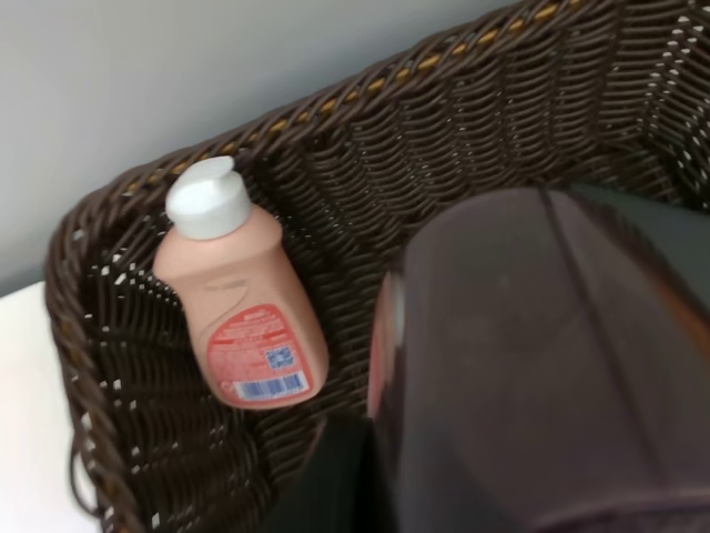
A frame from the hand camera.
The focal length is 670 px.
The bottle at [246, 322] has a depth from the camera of 25 cm.
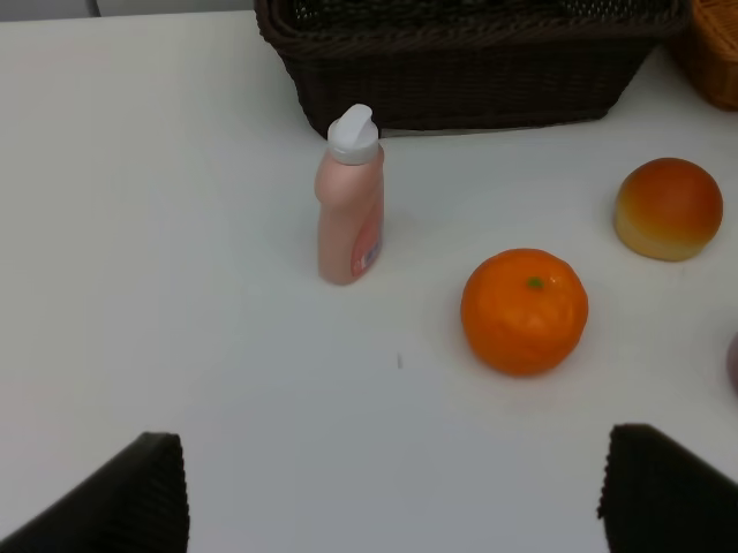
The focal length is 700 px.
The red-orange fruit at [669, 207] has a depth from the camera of 45 cm.
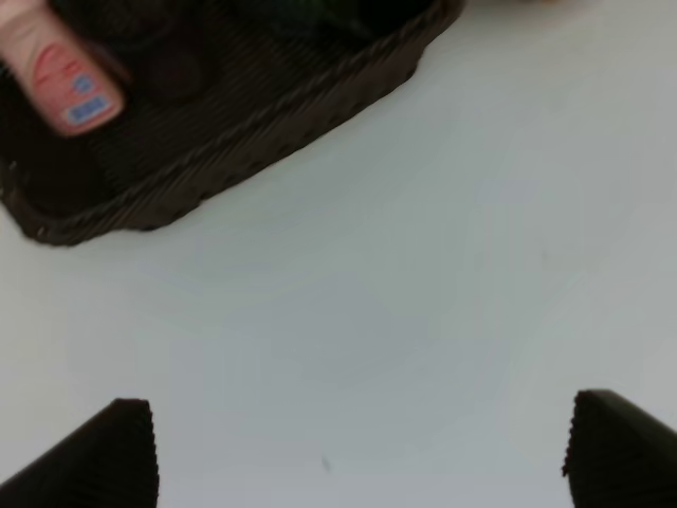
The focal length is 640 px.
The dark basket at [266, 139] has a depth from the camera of 37 cm.
